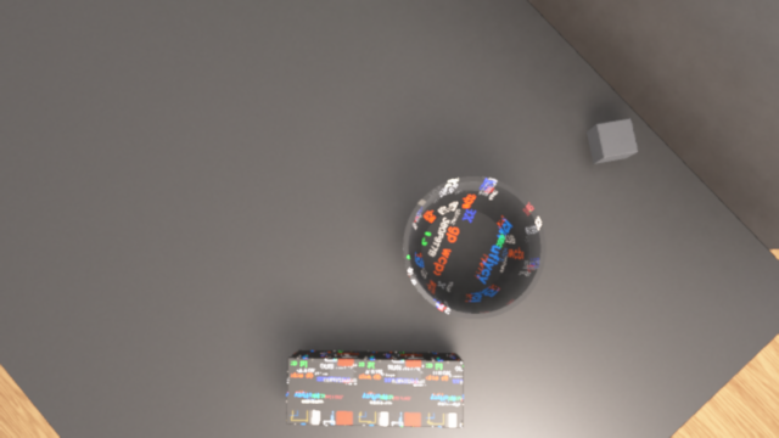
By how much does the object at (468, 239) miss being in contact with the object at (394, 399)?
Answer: 4.2 centimeters.
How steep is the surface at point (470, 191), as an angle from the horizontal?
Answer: 82°.
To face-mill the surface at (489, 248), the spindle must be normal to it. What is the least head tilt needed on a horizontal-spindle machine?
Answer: 90°.
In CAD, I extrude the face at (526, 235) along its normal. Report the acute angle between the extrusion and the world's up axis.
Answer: 82°.
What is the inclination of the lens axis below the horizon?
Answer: 84°.
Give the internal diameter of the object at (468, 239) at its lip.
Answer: 12.3 centimeters.
